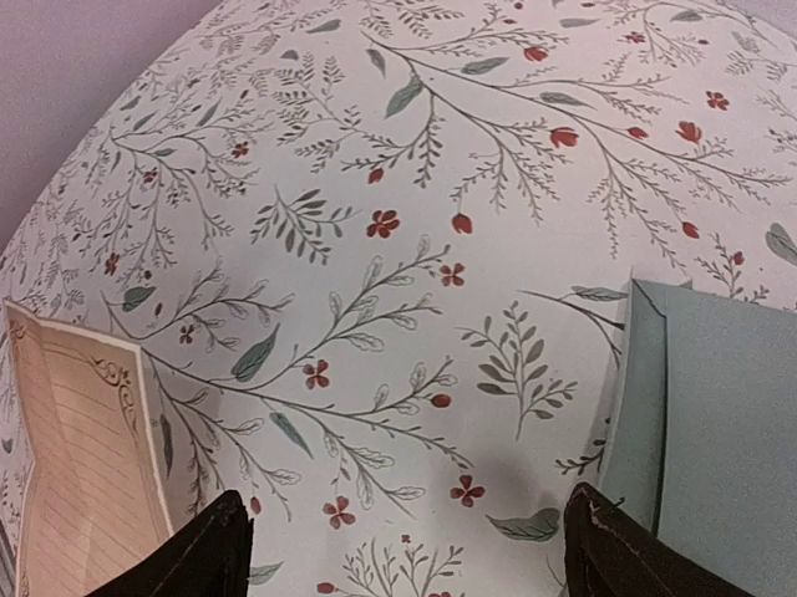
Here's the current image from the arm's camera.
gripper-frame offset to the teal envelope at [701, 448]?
right by 0.120 metres, down by 0.025 metres, forward by 0.031 metres
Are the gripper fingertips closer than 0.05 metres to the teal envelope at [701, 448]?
no
